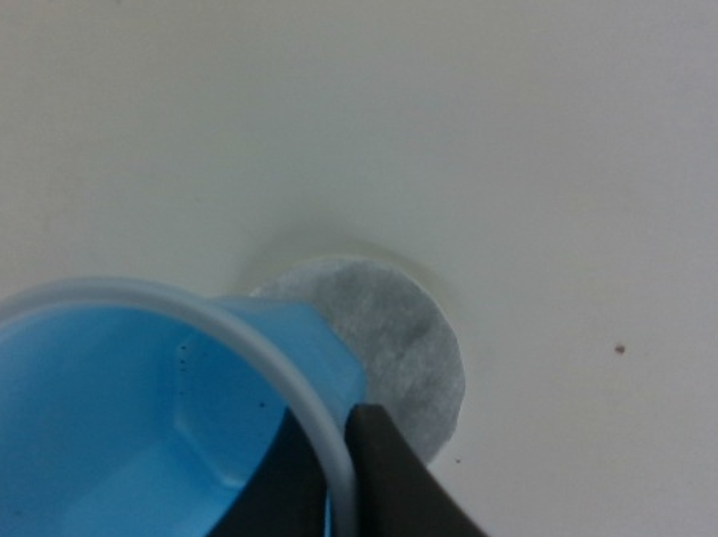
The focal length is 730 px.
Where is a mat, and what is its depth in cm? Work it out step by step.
Location: (400, 349)
Endpoints: (309, 264), (459, 410)
Size in pixels = √((459 - 309)² + (410 - 264)²) = 209 px
Real size ≈ 7.4 cm
Distance from the camera = focal length · real size / size in pixels = 730 · 7.4 / 209 = 25.8 cm
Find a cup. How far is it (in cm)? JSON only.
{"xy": [102, 434], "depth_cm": 16.4}
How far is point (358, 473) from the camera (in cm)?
10.2
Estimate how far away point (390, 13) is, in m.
0.259
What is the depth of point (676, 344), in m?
0.249
